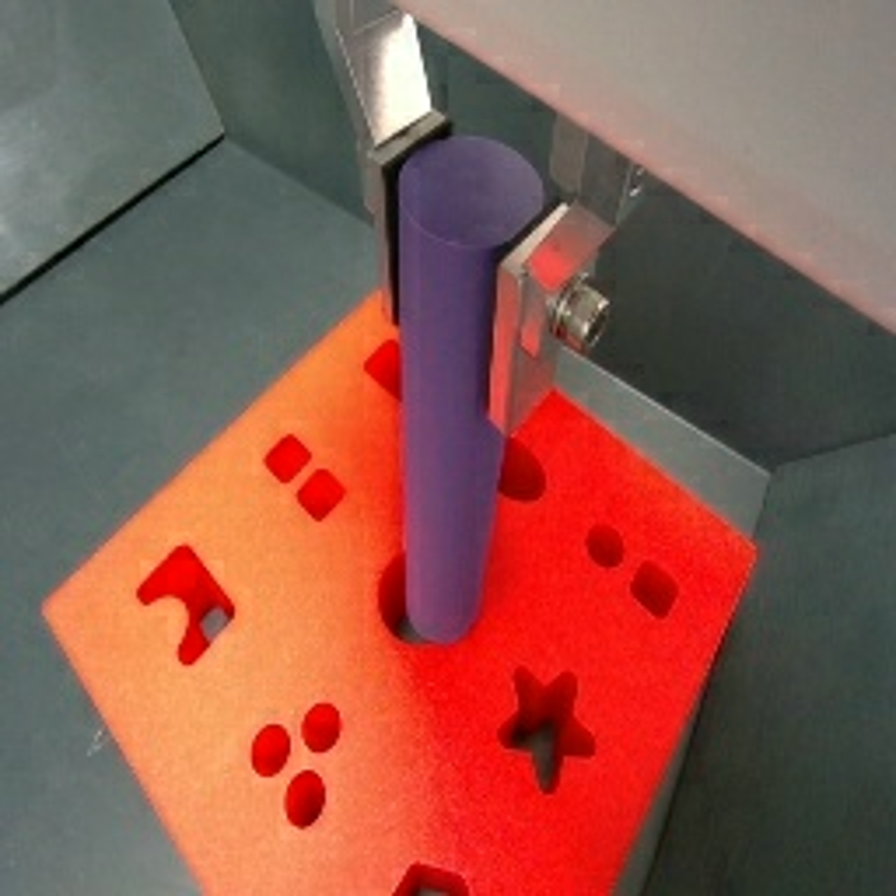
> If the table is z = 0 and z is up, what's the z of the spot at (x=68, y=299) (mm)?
The spot at (x=68, y=299) is 0 mm above the table.
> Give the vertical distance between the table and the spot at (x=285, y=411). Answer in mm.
Measured up from the table, the spot at (x=285, y=411) is at 49 mm.
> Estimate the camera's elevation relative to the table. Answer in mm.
The camera is 269 mm above the table.
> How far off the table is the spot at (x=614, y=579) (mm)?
The spot at (x=614, y=579) is 49 mm above the table.
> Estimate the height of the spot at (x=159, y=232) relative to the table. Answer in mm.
Relative to the table, the height of the spot at (x=159, y=232) is 0 mm.
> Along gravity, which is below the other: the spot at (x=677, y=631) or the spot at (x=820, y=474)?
The one that's lower is the spot at (x=820, y=474).
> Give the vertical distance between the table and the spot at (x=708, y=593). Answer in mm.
The spot at (x=708, y=593) is 48 mm above the table.
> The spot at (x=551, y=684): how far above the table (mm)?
Relative to the table, the height of the spot at (x=551, y=684) is 45 mm.
